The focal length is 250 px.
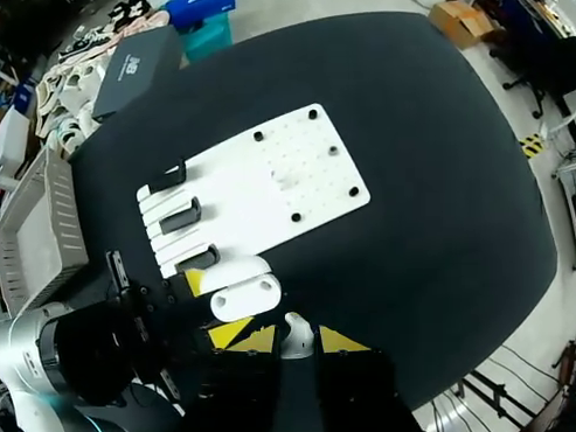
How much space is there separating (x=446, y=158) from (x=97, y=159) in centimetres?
59.4

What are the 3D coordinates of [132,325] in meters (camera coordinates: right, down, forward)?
(-0.122, 0.081, 0.150)

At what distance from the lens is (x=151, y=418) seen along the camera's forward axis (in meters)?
0.283

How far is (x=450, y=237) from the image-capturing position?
0.305 m

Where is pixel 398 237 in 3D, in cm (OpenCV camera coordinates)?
(14.9, 2.8, 30.7)

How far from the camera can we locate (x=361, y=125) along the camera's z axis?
328mm

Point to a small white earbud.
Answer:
(293, 334)

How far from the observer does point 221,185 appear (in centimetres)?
31.6

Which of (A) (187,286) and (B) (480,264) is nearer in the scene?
(A) (187,286)

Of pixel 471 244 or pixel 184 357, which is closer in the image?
pixel 184 357

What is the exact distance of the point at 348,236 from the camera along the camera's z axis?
31.0cm

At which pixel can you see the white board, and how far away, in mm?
[271, 175], 315 mm

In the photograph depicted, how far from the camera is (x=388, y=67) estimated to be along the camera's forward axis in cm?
34.2

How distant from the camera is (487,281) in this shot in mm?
294

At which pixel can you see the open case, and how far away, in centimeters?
[234,287], 15.7 centimeters

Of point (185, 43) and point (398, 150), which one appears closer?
point (398, 150)

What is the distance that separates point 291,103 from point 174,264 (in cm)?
27.4

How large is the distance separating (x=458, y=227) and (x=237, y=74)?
41.9 cm

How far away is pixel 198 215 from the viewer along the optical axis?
0.291 metres

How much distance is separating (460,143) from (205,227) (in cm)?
41.4
